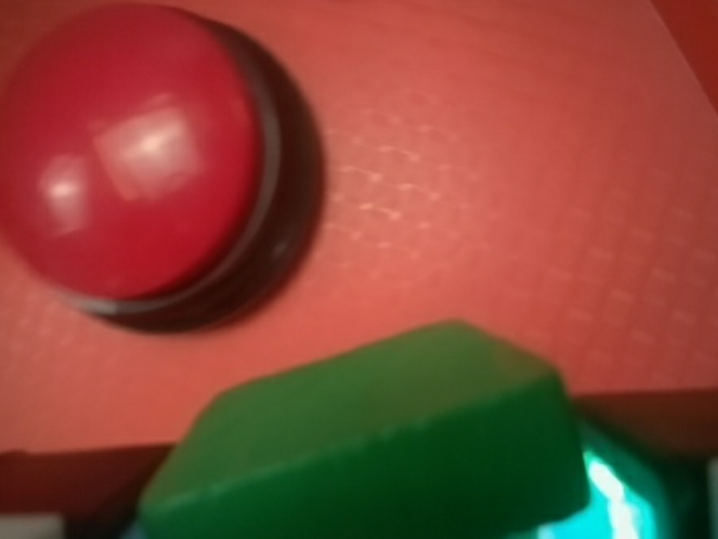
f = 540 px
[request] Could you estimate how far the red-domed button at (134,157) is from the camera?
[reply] 11.7 cm.
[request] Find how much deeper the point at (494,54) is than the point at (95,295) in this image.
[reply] 2.1 cm.
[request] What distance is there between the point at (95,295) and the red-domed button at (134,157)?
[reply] 3.4 cm.
